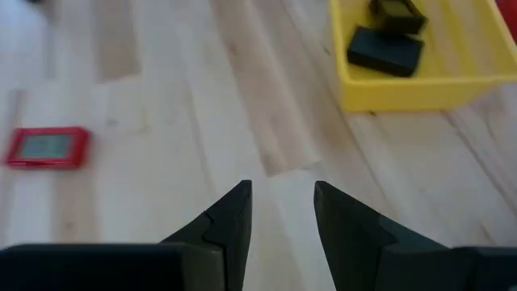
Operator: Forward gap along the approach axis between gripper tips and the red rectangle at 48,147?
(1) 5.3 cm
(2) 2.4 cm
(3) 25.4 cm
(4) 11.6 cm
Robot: 4
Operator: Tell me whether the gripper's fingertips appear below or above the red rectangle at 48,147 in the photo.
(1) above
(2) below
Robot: 2
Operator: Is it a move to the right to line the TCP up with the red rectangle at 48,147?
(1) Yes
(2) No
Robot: 2
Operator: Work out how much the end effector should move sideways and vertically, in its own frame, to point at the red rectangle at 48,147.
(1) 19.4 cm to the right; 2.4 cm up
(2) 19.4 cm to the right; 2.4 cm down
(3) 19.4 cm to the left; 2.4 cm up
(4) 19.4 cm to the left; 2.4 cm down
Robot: 4
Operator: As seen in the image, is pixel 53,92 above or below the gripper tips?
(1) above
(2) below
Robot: 1
